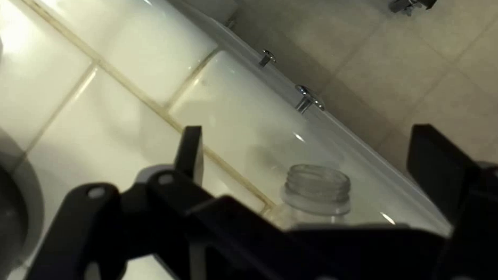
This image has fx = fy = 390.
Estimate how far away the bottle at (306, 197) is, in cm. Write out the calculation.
Physical size: about 2.7 cm
Edge pixels: (280, 197), (349, 197)
Size in pixels = 349 - 280 = 69 px
Depth = focal length * physical size / size in pixels = 390 * 2.7 / 69 = 15.3 cm
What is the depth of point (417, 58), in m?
1.079
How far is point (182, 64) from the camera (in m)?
0.191
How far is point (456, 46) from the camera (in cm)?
106.3
